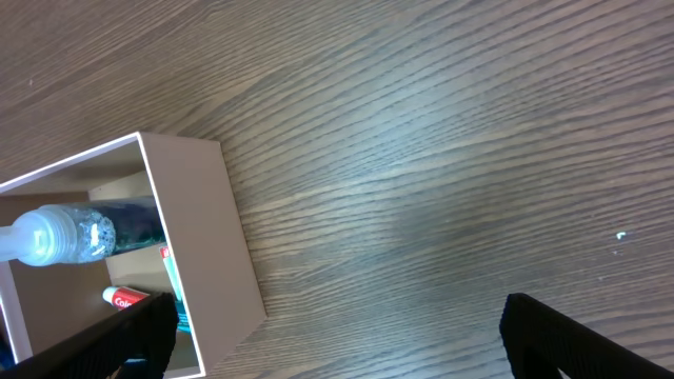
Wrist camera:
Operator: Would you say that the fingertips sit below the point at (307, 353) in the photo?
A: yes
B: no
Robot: B
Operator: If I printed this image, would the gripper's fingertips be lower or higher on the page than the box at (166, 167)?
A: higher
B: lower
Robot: B
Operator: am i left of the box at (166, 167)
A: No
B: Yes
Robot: A
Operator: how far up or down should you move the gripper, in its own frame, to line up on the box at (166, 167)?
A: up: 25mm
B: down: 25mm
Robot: B
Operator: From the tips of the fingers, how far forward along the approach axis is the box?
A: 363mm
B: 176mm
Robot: B
